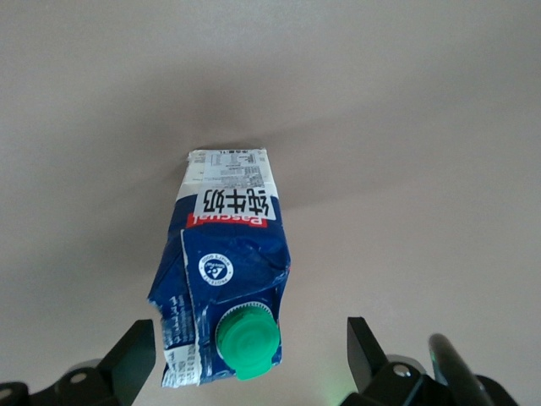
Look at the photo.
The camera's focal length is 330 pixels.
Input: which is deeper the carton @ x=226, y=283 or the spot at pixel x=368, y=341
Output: carton @ x=226, y=283
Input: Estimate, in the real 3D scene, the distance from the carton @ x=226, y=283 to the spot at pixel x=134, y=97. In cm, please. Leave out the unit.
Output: 21.2
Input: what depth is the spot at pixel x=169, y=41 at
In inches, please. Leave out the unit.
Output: 10.8
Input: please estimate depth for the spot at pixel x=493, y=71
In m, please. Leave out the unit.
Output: 0.322
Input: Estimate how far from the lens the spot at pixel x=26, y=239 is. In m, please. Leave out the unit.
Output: 0.336
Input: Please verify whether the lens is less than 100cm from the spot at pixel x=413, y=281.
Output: yes
